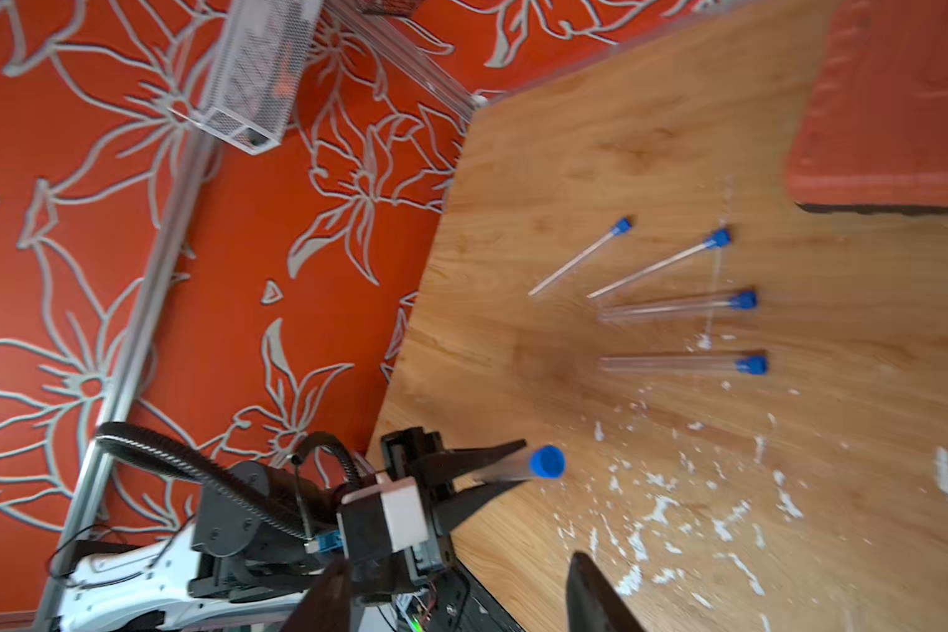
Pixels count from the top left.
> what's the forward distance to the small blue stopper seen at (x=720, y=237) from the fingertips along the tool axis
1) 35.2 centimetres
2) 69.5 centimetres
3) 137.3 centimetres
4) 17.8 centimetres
1
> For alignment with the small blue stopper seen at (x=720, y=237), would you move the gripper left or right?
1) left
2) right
2
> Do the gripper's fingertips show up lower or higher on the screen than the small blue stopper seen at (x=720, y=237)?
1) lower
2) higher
1
